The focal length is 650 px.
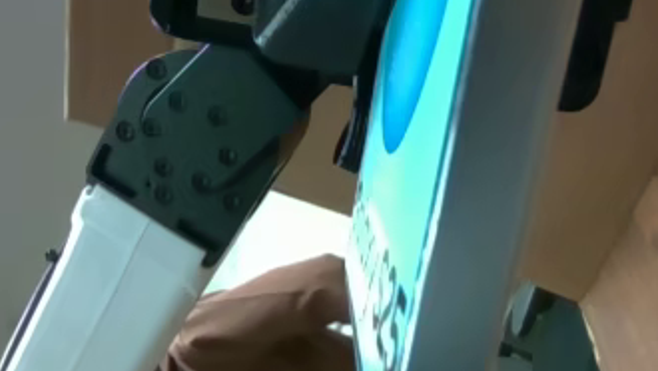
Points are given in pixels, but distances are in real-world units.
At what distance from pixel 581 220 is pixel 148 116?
0.672 m

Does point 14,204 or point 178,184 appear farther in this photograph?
point 14,204

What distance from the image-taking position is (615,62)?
70.7 centimetres

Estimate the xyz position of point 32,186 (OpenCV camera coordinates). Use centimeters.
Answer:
(-115.2, 1.0, 260.2)

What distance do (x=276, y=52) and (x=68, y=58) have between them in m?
0.797

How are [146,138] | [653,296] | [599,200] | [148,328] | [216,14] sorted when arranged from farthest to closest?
[599,200], [653,296], [148,328], [146,138], [216,14]

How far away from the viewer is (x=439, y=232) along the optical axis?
4.9 cm

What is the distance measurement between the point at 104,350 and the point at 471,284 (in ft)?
0.821

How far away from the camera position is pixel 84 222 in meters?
0.252

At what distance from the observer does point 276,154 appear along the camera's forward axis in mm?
238

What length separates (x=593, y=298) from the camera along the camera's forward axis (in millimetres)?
788

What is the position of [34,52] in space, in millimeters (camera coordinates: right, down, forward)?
(-1032, -460, 2393)

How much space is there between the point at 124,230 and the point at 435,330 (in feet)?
0.713

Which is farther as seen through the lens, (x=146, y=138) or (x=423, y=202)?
(x=146, y=138)

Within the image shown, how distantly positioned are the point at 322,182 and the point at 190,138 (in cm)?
57.7

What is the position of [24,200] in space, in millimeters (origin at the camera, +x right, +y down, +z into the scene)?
(-1199, 65, 2631)

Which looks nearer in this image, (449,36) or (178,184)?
(449,36)

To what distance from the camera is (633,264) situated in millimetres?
714

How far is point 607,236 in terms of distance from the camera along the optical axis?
0.787 m

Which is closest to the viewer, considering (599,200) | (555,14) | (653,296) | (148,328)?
(555,14)

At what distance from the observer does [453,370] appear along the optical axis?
0.168 ft

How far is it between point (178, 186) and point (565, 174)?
0.622 m

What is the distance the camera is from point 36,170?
2573 mm
